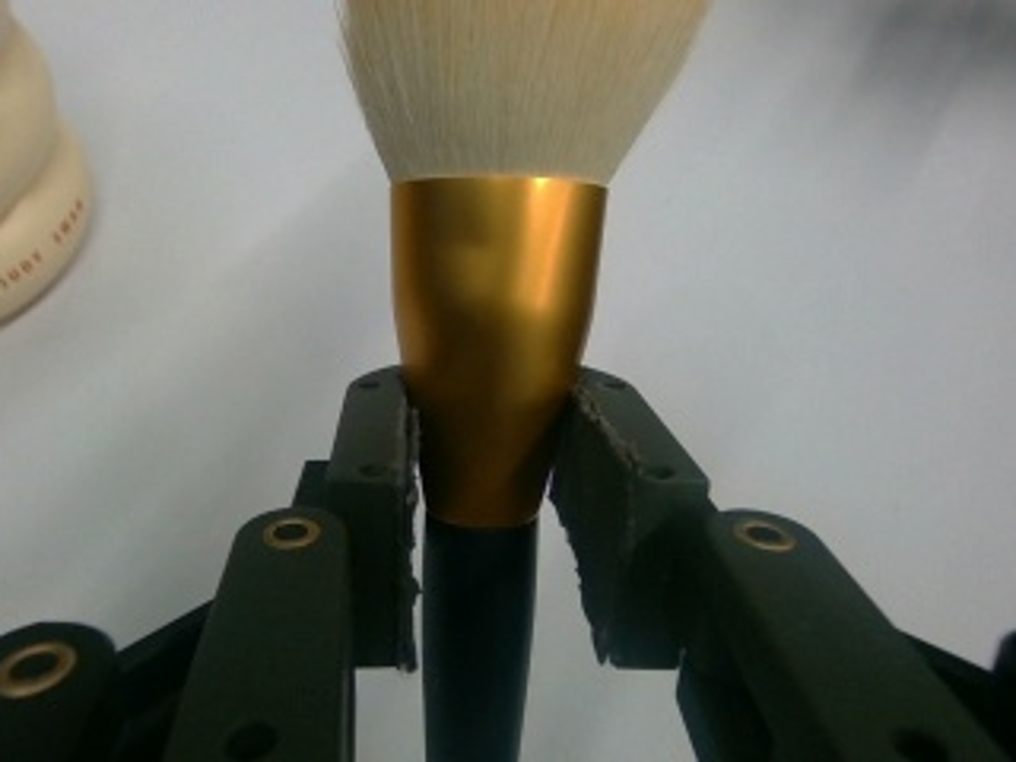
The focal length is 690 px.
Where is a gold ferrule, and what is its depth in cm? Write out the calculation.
Pixel: (496, 236)
Edge pixels: (498, 179), (498, 525)
Size in the image = 525 - 179 = 346 px
Physical size ≈ 4.5 cm
Distance from the camera = focal length × physical size / size in the image = 690 × 4.5 / 346 = 9.0 cm
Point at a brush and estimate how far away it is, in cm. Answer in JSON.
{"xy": [512, 87], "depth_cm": 7.9}
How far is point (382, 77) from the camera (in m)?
0.084
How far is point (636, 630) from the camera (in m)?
0.077
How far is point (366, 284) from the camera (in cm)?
23.8
